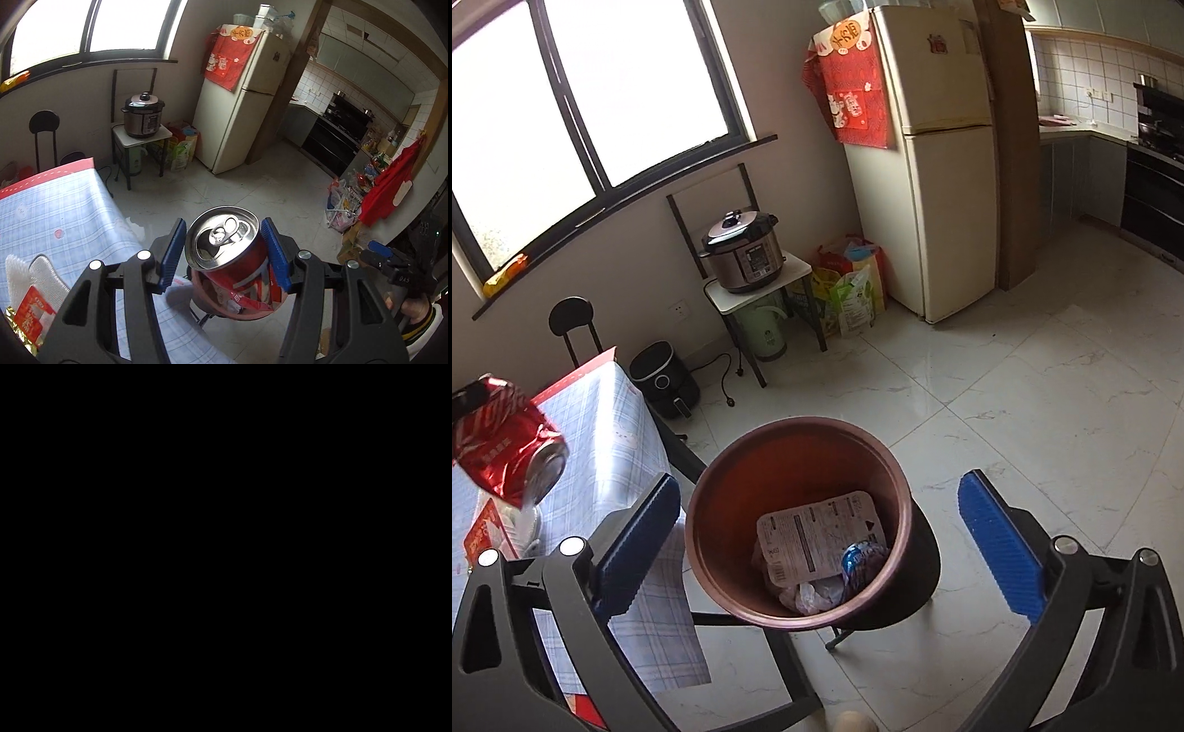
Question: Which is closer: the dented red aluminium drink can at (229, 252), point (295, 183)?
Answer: The dented red aluminium drink can at (229, 252).

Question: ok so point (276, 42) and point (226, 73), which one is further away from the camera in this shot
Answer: Point (226, 73).

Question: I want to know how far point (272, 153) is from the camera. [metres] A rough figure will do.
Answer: Approximately 2.4m.

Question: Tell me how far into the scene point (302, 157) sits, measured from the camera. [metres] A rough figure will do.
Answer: Approximately 2.7m.

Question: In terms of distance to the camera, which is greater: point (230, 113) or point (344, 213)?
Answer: Point (344, 213).

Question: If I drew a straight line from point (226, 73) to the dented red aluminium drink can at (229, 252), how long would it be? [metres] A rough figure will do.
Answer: Approximately 1.4m.

